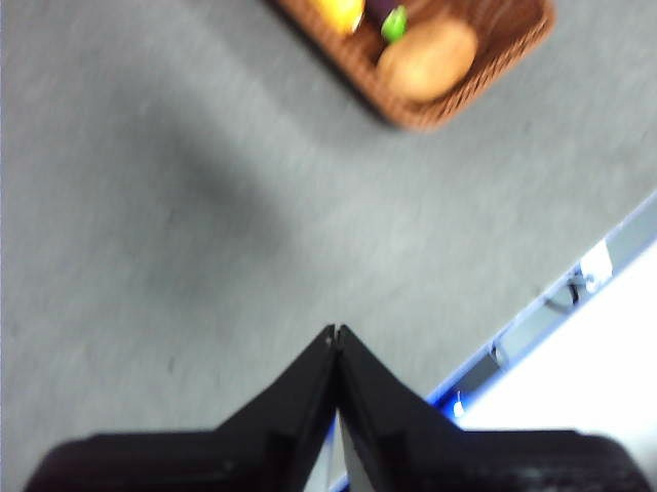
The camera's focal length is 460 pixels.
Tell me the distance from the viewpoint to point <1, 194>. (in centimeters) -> 39.7 cm
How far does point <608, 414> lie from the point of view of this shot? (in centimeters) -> 40.8 cm
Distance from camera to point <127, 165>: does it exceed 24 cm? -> Yep
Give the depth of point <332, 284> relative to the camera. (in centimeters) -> 40.6 cm
